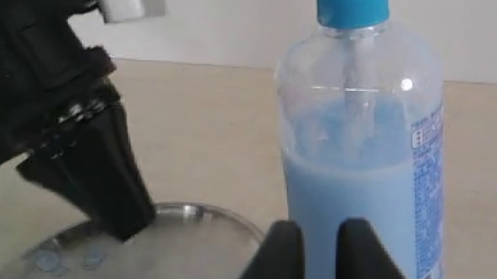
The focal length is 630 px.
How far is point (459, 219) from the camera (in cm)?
47.0
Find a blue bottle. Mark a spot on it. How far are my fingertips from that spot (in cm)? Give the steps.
Where the fingertips would meet: pixel (324, 266), depth ≈ 12.0 cm
Blue bottle: pixel (359, 83), depth ≈ 29.3 cm
Forward = object depth - fingertip depth = 29.3 - 12.0 = 17.3 cm
Right of the fingertips ≈ 1.5 cm
Down from the fingertips ≈ -3.9 cm
Straight-line distance = sqrt(forward^2 + right^2 + down^2) = sqrt(17.3^2 + 1.5^2 + (-3.9)^2) = 17.8 cm
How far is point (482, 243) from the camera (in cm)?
44.4
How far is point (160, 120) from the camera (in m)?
0.662
